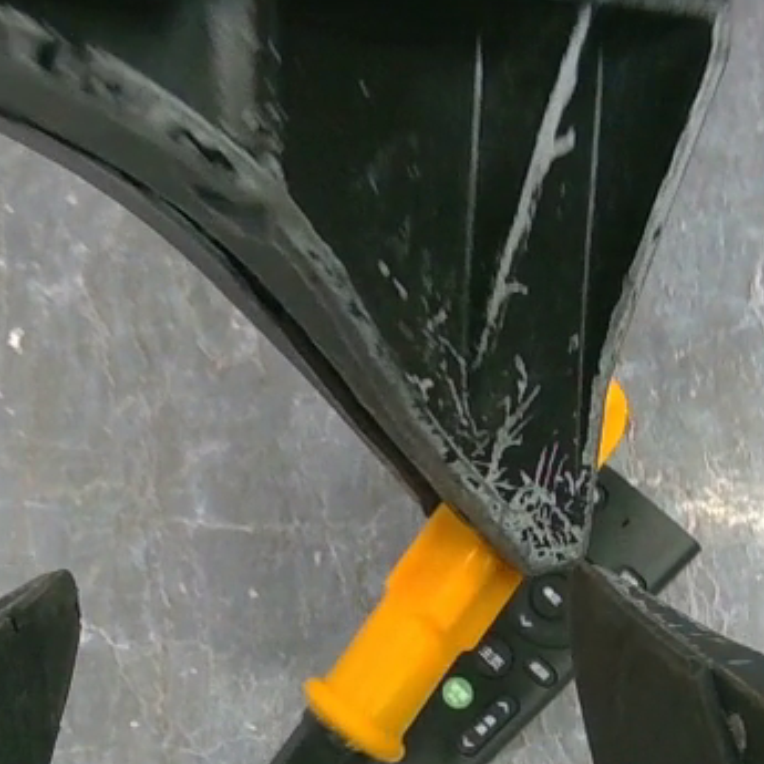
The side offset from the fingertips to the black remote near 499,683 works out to 2.0 in to the right.
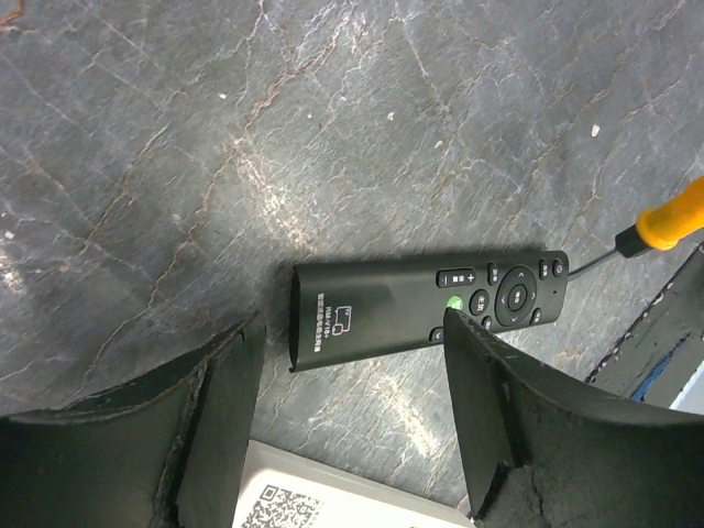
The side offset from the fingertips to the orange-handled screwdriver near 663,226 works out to 5.2 in to the right.
